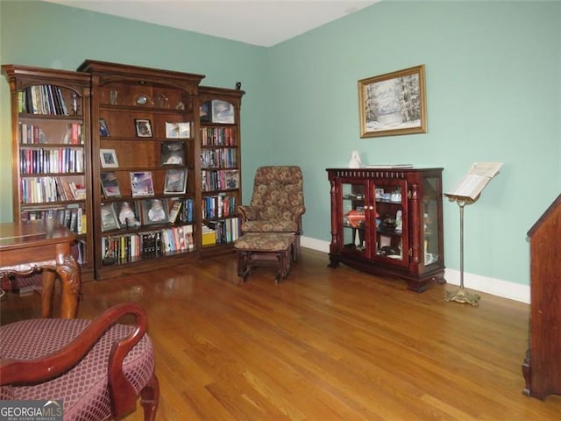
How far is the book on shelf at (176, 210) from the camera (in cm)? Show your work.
Endpoints: (179, 200), (170, 223)
Physical size ≈ 27.7 cm
Size in the image = √((179 - 170)² + (223 - 200)²) = 25 px
Focal length ≈ 400 px
Depth = focal length × physical size / size in the image = 400 × 27.7 / 25 = 443.2 cm
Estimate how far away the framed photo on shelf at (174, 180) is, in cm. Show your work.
Endpoints: (175, 169), (175, 194)
Physical size ≈ 29.2 cm
Size in the image = 194 - 169 = 25 px
Depth = focal length × physical size / size in the image = 400 × 29.2 / 25 = 467.2 cm
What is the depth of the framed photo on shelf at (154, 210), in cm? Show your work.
Endpoints: (141, 211), (168, 211)
Physical size ≈ 30.0 cm
Size in the image = 168 - 141 = 27 px
Depth = focal length × physical size / size in the image = 400 × 30.0 / 27 = 444.4 cm
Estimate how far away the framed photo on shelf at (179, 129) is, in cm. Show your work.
Endpoints: (165, 130), (190, 130)
Physical size ≈ 29.0 cm
Size in the image = 190 - 165 = 25 px
Depth = focal length × physical size / size in the image = 400 × 29.0 / 25 = 464.0 cm
